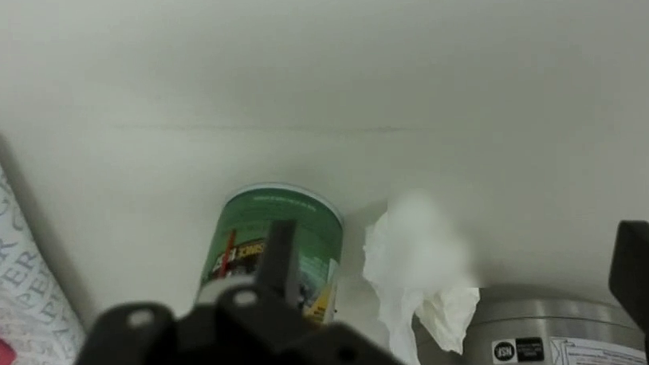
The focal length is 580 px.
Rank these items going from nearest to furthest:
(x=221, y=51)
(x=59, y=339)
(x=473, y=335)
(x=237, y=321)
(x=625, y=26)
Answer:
(x=237, y=321) < (x=625, y=26) < (x=221, y=51) < (x=473, y=335) < (x=59, y=339)

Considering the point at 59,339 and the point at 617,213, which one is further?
the point at 59,339

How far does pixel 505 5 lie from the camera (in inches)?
7.90

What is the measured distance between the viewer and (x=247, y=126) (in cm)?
25.9

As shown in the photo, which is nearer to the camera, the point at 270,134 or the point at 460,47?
the point at 460,47

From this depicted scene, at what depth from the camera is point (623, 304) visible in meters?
0.153

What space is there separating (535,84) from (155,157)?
174mm

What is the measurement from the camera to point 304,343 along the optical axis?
94 mm

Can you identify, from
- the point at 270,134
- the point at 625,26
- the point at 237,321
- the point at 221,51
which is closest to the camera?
the point at 237,321

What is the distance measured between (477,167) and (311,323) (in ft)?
0.567

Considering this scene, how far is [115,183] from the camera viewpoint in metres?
0.299

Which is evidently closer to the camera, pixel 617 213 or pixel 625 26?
pixel 625 26

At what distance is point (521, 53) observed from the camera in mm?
214

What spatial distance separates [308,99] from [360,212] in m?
0.076

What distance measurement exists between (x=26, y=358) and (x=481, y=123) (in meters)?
0.310

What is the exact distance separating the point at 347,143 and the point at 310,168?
0.025m

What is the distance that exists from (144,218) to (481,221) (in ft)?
0.581

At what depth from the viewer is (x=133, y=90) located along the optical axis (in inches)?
9.87

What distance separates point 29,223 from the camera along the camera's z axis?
33.1 cm

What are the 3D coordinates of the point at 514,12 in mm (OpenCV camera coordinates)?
(66, -60, 202)

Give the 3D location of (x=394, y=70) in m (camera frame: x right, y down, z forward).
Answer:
(0.027, -0.044, 0.227)

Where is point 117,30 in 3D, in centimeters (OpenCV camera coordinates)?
(-8.0, -5.9, 22.8)

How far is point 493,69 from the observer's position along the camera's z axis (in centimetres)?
22.1
